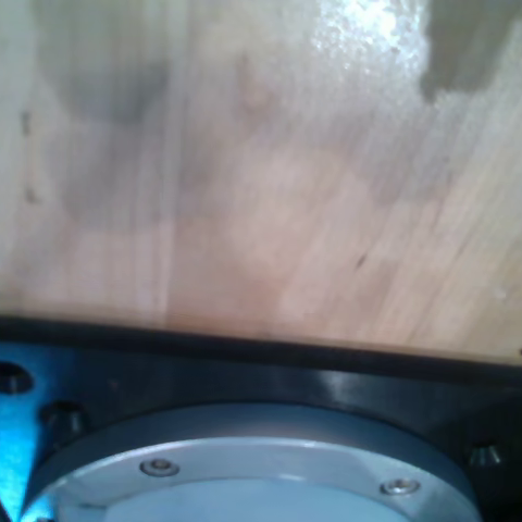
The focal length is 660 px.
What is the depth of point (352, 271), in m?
0.124
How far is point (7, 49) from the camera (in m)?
0.095
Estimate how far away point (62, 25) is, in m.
0.092
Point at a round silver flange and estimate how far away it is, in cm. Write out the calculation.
Pixel: (221, 462)
Edge pixels: (45, 463), (452, 463)
Apparent size = 452 - 45 = 407 px
Real size: about 9.2 cm
Depth = focal length * real size / apparent size = 660 * 9.2 / 407 = 14.9 cm
